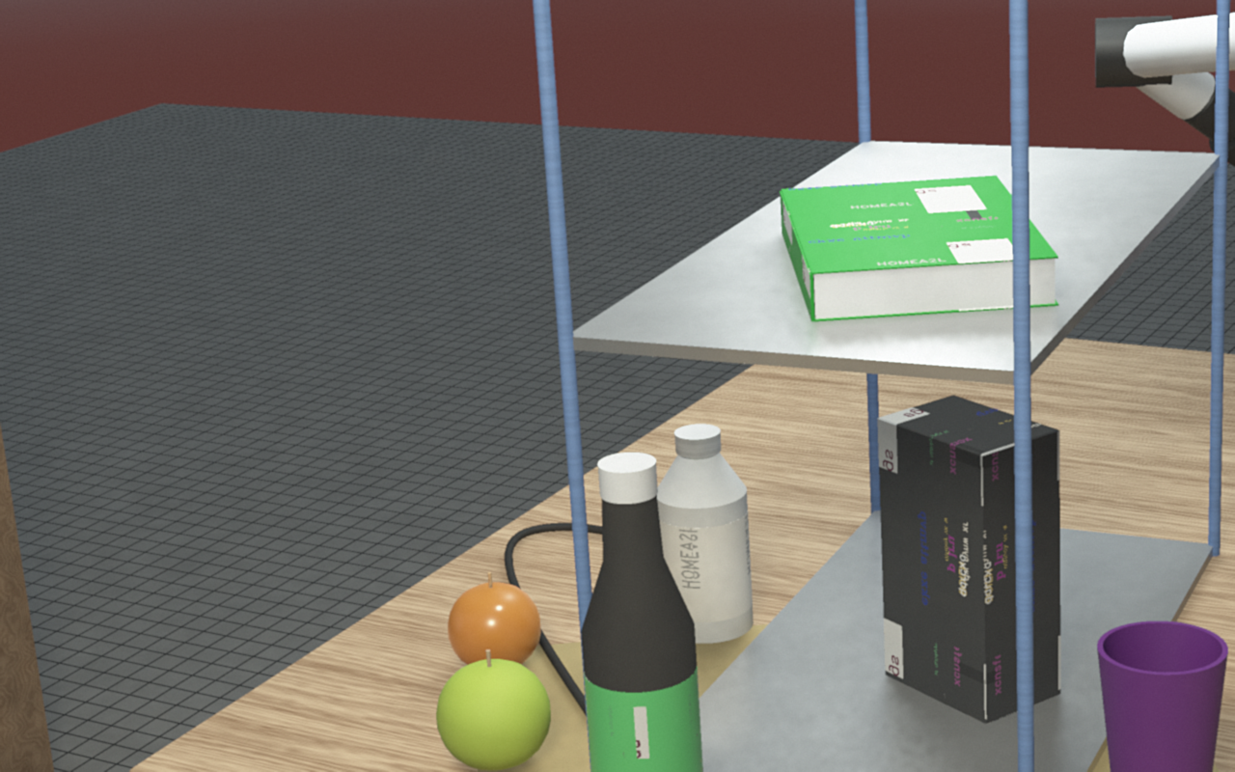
* **farthest of the box seen at [966, 555] and the surface at [1152, 293]:** The surface at [1152, 293]
* **the surface at [785, 499] z distance from camera:** 5.8 feet
* **extra depth of the surface at [1071, 537] over the book seen at [909, 248]:** 1.3 feet
* **measured depth of the bottle seen at [638, 636]:** 3.9 feet
